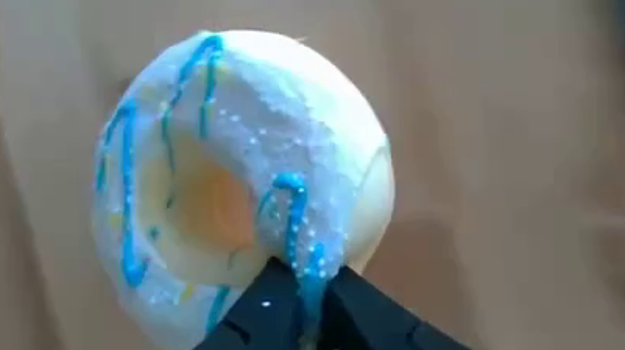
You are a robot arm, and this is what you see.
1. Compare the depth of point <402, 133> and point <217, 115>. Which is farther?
Point <402, 133>.
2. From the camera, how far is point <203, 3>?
About 0.149 m.
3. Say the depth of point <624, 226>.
About 0.139 m.
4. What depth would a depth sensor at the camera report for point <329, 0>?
About 0.145 m.
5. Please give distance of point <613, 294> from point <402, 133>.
About 0.069 m.
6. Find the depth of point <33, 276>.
About 0.160 m.
